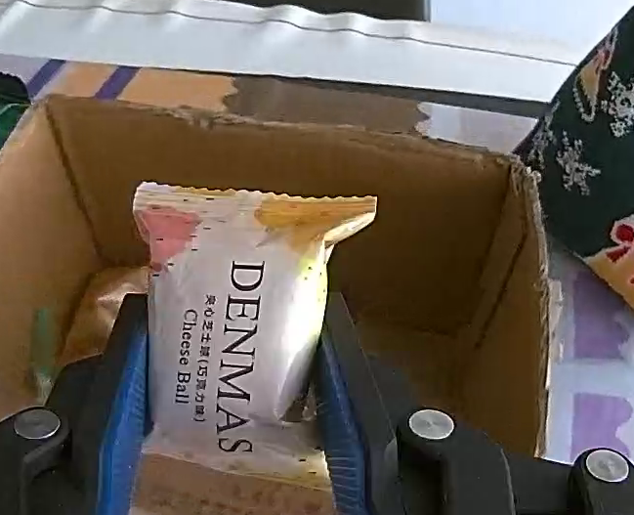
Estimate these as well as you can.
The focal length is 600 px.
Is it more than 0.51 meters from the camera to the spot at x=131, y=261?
No
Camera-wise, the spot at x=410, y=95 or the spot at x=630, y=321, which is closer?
spot at x=630, y=321
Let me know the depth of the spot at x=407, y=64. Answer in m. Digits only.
0.548
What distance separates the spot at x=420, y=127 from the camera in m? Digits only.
0.489
